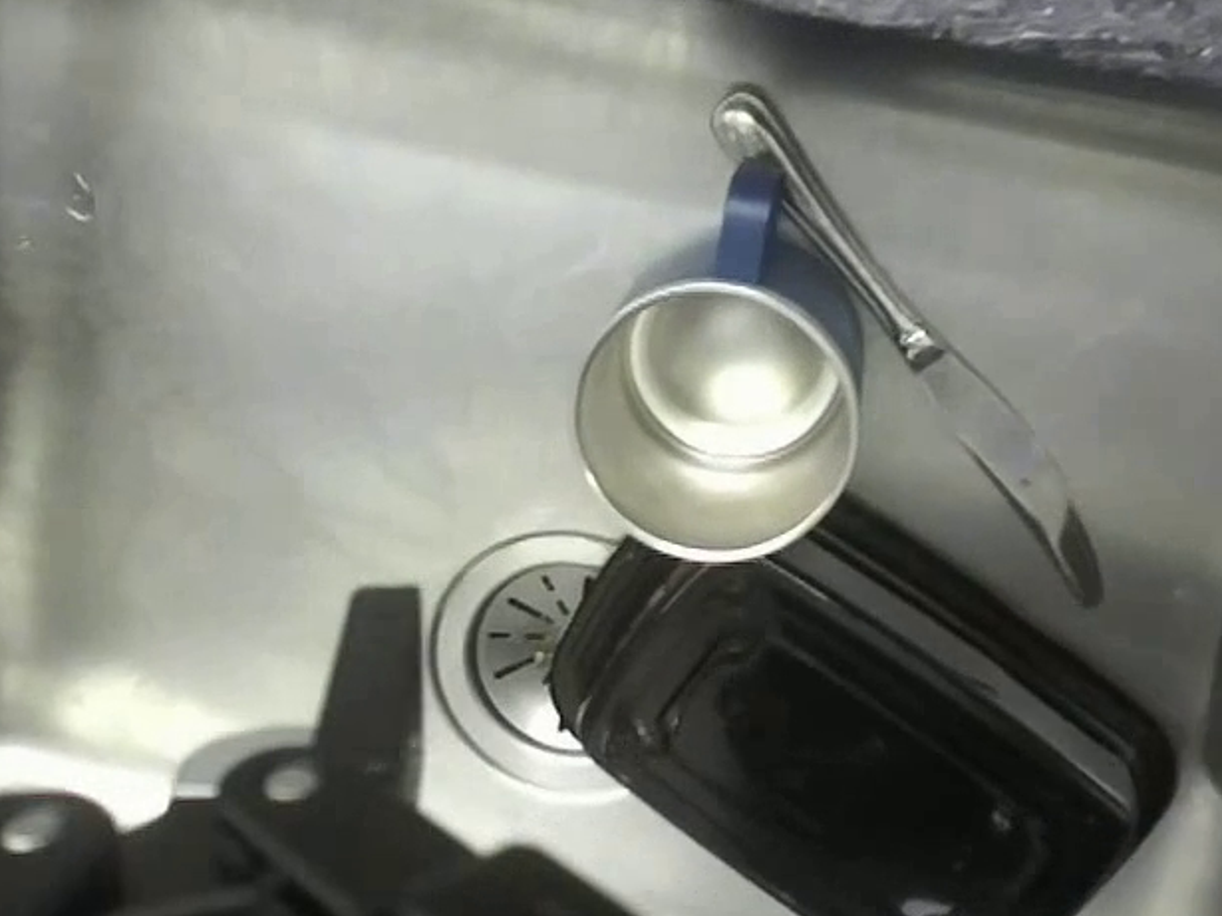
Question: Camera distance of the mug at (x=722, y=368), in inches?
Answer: 21.1 in.

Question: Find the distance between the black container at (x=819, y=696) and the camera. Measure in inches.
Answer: 20.5 in.

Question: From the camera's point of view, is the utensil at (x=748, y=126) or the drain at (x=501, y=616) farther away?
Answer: The drain.

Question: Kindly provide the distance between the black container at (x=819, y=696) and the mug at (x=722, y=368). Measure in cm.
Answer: 12.4 cm.

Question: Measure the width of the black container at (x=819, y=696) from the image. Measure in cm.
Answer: 13.8 cm.

